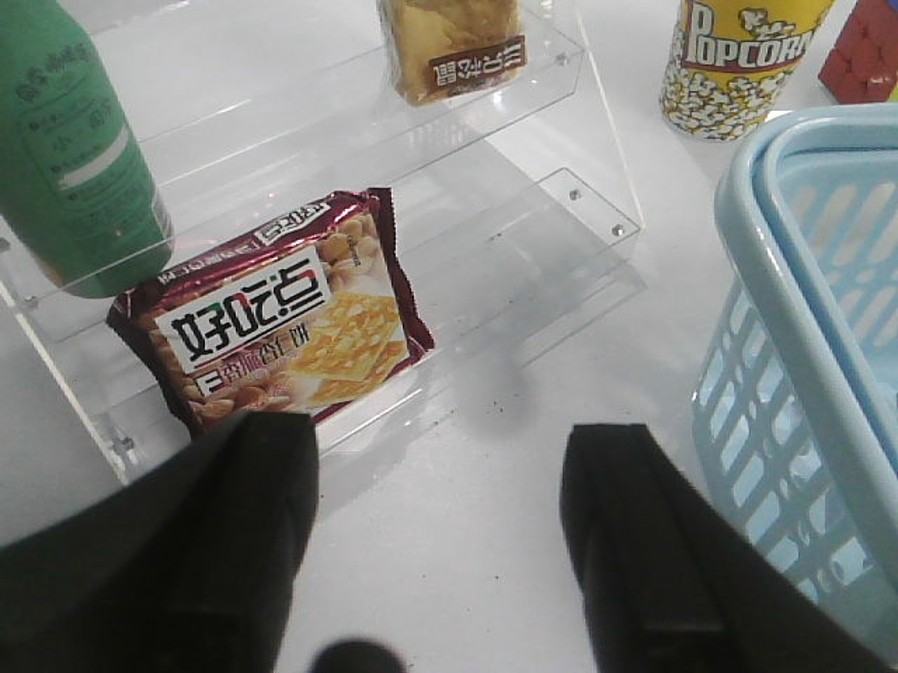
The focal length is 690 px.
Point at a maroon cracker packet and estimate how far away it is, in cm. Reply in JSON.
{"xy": [291, 316], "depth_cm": 34.4}
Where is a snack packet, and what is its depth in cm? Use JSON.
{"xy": [451, 48], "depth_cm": 39.5}
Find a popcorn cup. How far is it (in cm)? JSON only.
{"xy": [737, 49], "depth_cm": 50.1}
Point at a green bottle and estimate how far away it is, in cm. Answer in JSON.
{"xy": [79, 196], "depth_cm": 29.2}
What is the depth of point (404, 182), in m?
0.542
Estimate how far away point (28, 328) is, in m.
0.306
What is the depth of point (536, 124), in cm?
58.7
